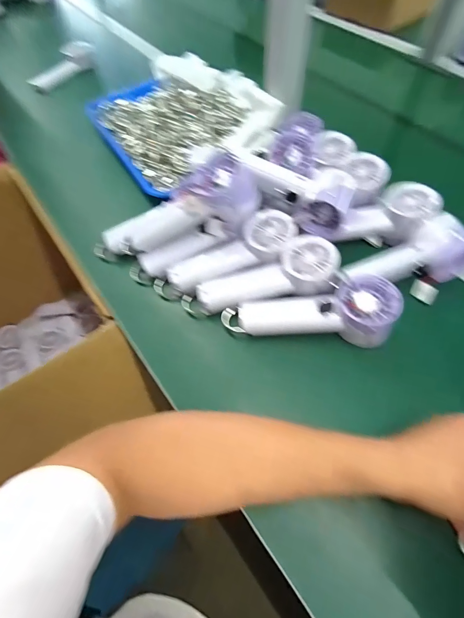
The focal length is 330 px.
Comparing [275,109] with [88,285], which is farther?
[275,109]

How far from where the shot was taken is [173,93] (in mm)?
652

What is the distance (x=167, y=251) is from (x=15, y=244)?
83.4cm

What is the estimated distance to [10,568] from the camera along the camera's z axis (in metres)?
0.192

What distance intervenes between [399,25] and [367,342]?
0.885m

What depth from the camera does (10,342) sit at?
2.923 feet

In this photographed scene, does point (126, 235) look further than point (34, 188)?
No

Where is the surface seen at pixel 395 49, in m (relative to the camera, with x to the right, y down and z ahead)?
(0.376, -0.596, 0.755)

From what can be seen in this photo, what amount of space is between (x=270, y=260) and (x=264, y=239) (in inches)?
1.31

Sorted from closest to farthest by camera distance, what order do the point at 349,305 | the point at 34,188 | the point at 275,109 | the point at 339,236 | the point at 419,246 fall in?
the point at 349,305, the point at 419,246, the point at 339,236, the point at 275,109, the point at 34,188

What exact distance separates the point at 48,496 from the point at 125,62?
1.333 m

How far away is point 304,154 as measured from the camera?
45.4cm

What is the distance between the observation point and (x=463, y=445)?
0.875 ft

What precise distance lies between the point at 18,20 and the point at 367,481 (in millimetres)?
1649

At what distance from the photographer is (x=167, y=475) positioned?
0.279 m

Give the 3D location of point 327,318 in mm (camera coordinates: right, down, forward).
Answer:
(112, 11, 386)

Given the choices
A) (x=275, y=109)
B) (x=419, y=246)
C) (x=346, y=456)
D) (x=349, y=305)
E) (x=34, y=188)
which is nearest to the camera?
(x=346, y=456)

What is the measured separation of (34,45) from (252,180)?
1.372 meters

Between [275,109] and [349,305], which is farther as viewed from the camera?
[275,109]

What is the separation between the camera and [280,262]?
40.1 cm

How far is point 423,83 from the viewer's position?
2.544 ft

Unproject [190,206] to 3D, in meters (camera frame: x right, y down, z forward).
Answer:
(-0.051, -0.127, 0.408)

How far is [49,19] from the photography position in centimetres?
122.6
